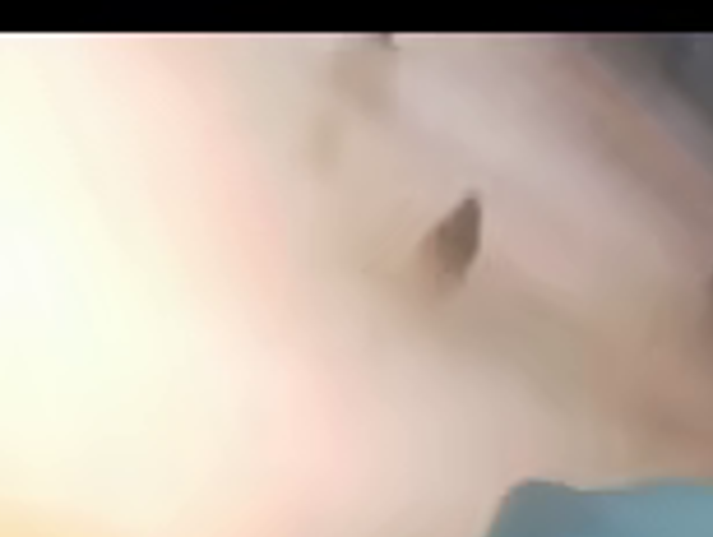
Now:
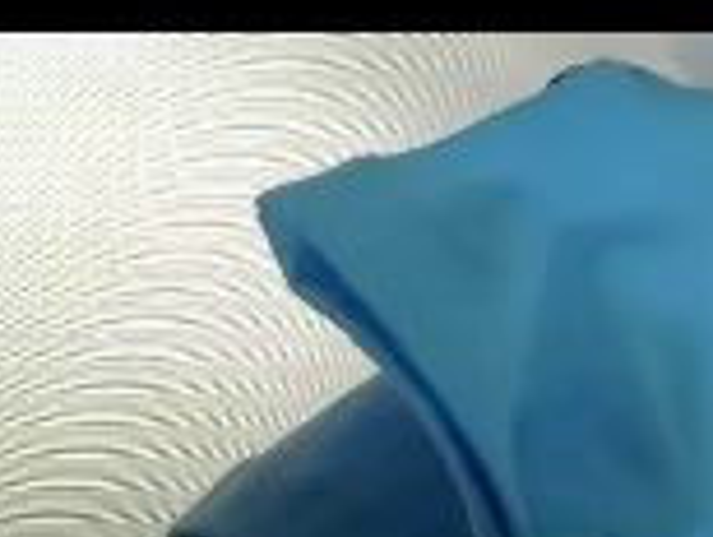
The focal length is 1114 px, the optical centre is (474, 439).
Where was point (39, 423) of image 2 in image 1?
[333, 244]
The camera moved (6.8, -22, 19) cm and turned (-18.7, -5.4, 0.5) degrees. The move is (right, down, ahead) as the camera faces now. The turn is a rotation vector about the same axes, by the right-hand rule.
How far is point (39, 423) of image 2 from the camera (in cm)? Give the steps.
In image 1: (333, 244)
Lens distortion: small
Corrected for the turn = (333, 244) rotated by (18.7, 5.4, -0.5) degrees = (425, -165)
Disparity in y = -165 - 423 = -588 px
Pixels from centre = -165 - 439 = -604 px
Depth = (focal length · move down - pixels from centre · move ahead) / disparity = (1114 · (-22) - (-604) · 19) / (-588) = (-24508 - (-11476)) / (-588) = -13032 / (-588) = 22.2 cm
